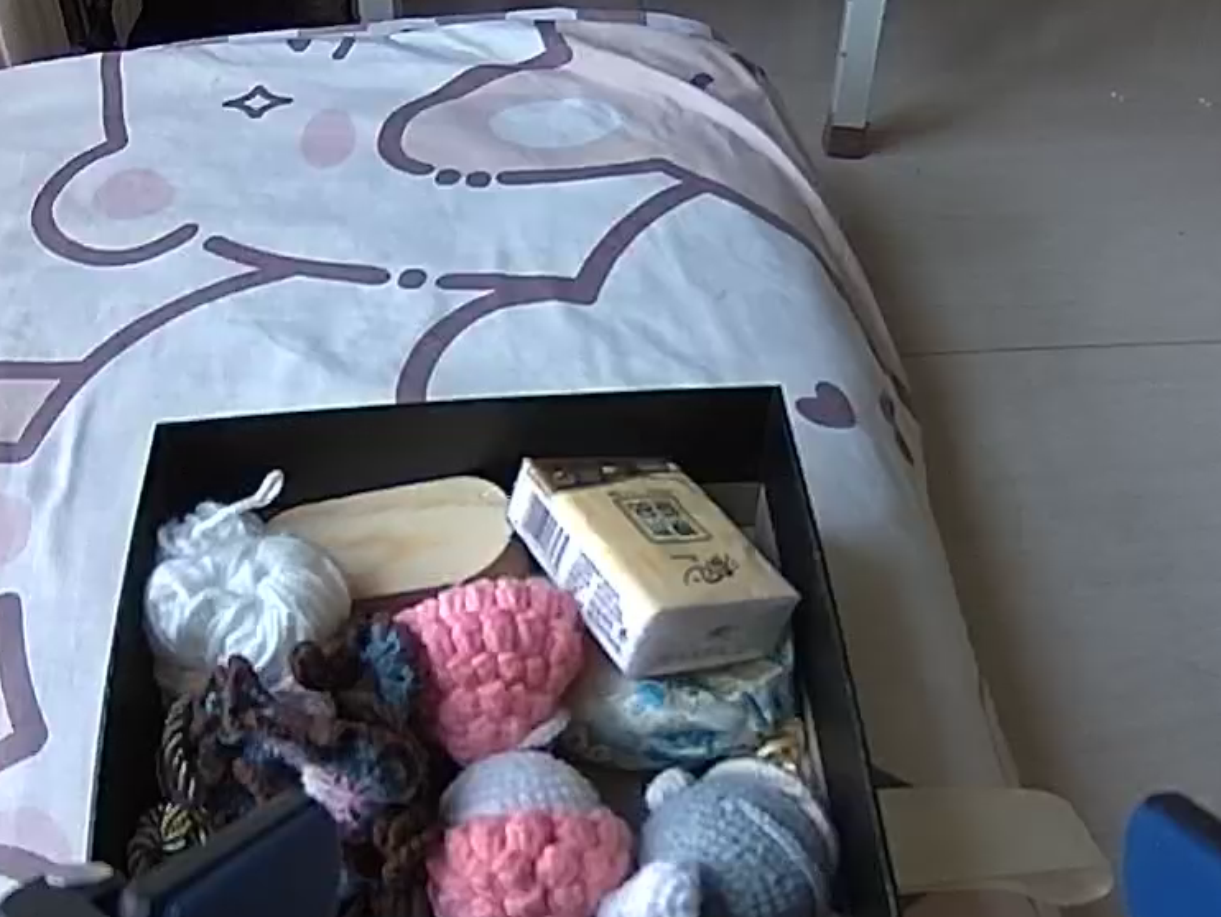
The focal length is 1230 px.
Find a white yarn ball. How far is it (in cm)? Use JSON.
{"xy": [244, 591], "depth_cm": 32.3}
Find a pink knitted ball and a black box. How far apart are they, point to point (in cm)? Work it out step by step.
Pink knitted ball: at (501, 642), depth ≈ 32.4 cm
Black box: at (729, 435), depth ≈ 39.5 cm
Gap across the image ≈ 8.5 cm
Depth gap = 39.5 − 32.4 = 7.1 cm
Distance = √(gap across the image² + depth gap²) = √(8.5² + 7.1²) = 11.1 cm
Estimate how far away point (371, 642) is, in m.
0.330
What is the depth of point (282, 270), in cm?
50.2
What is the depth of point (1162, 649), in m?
0.624
